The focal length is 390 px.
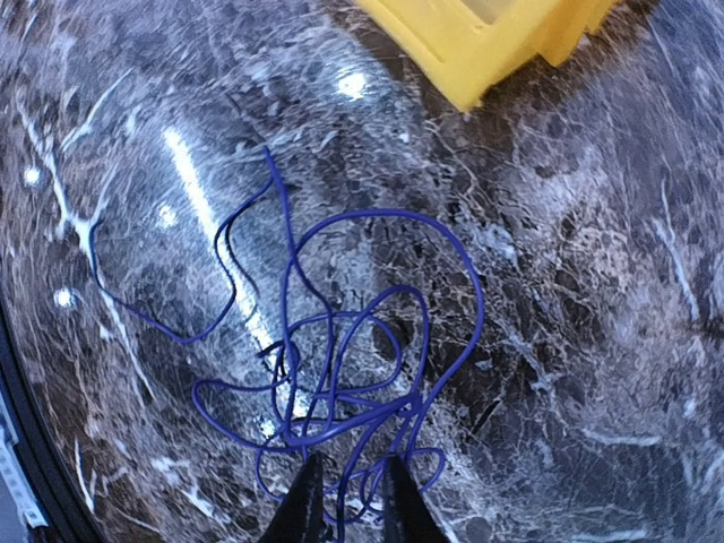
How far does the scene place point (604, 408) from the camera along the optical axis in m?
0.128

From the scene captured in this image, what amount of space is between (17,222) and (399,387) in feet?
0.903

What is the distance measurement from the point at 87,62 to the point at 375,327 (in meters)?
0.249

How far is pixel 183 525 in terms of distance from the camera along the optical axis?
6.69 inches

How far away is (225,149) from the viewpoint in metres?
0.164

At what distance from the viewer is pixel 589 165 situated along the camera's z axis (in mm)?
130

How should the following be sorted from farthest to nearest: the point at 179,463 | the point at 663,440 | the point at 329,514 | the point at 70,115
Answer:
the point at 70,115, the point at 179,463, the point at 663,440, the point at 329,514

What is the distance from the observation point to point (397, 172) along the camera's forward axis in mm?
147

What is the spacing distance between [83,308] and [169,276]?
71 millimetres

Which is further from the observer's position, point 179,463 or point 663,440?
point 179,463

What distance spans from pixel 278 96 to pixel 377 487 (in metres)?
0.172

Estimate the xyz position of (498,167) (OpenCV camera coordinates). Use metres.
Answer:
(0.057, -0.040, 0.139)

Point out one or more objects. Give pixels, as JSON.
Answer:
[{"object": "thin blue cable", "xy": [296, 273]}]

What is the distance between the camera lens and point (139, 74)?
0.179 metres

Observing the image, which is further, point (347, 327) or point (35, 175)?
point (35, 175)

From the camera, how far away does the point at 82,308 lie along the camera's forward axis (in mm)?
185

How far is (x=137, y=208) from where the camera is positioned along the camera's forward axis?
175 millimetres

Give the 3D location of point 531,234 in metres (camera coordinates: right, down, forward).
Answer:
(0.068, -0.014, 0.136)
